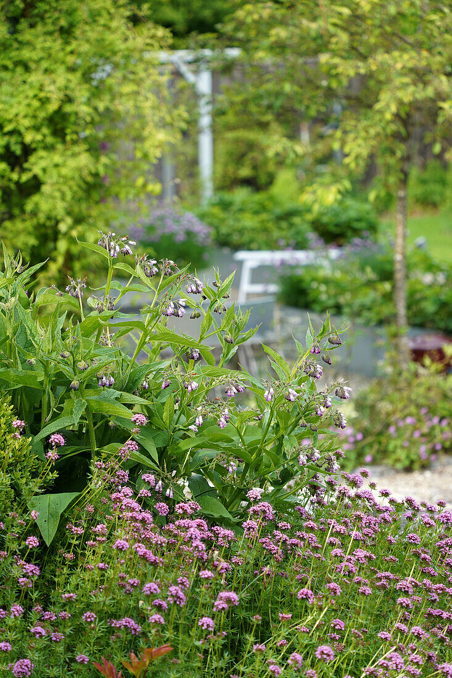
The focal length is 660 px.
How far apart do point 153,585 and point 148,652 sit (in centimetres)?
13

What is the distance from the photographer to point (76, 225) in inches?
185

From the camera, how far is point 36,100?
14.2ft

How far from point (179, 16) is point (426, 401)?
14919mm

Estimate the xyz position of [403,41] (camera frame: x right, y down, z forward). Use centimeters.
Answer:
(126, -211, 467)

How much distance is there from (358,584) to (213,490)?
52 centimetres

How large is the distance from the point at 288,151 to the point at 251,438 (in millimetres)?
3477

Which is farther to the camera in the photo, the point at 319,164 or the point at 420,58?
the point at 319,164

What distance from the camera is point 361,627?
1.55m

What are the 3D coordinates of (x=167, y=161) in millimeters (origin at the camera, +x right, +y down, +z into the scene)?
(-1040, -3158, 11719)

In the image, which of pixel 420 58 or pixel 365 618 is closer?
pixel 365 618

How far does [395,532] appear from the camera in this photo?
6.36 feet

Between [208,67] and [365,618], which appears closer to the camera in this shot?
[365,618]

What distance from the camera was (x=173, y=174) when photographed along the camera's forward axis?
41.5 feet

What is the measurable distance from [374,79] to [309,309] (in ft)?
8.68

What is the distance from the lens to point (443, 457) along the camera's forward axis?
14.7 ft

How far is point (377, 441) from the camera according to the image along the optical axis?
450 cm

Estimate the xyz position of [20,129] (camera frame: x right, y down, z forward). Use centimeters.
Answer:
(-135, -137, 432)

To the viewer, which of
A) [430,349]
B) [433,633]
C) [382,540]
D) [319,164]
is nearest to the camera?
[433,633]

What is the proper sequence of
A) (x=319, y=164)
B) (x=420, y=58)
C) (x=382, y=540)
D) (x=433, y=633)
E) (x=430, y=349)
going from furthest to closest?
(x=319, y=164) → (x=430, y=349) → (x=420, y=58) → (x=382, y=540) → (x=433, y=633)

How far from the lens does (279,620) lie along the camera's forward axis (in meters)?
1.59

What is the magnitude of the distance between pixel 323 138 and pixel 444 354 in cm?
891

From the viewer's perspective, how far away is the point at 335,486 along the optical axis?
6.61 ft
